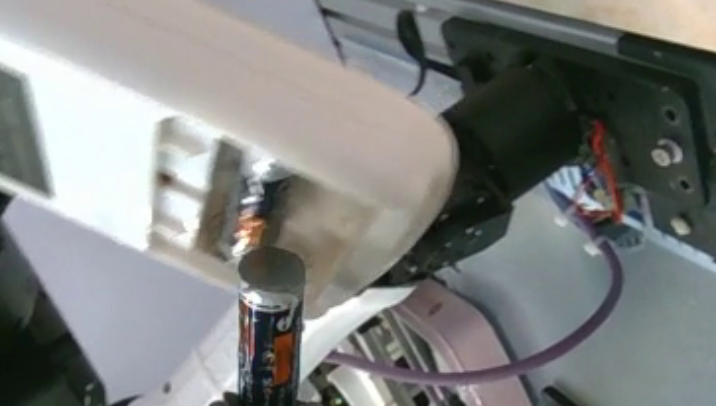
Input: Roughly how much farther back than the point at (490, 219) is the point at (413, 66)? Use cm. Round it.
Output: The point at (413, 66) sits 21cm further back.
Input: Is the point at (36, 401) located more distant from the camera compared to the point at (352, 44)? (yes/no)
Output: No
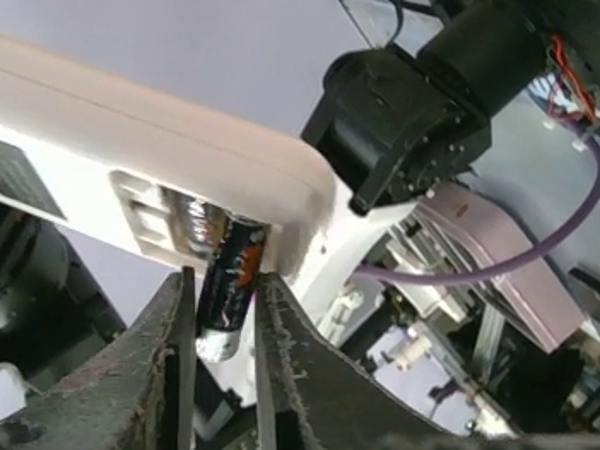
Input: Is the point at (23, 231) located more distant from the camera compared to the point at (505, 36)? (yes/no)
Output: No
